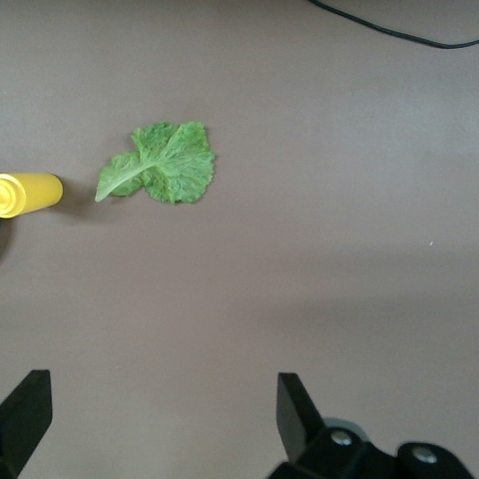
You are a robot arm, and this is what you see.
How far from the tips of my gripper is the green lettuce leaf @ 172,162?

39.8 cm.

